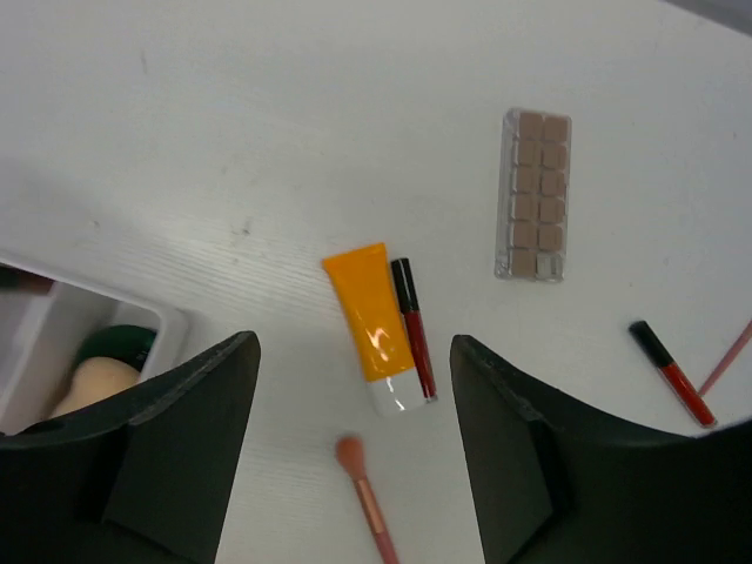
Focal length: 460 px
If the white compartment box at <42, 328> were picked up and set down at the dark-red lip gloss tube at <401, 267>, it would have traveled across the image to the right.
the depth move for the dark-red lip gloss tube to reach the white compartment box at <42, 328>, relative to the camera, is closer
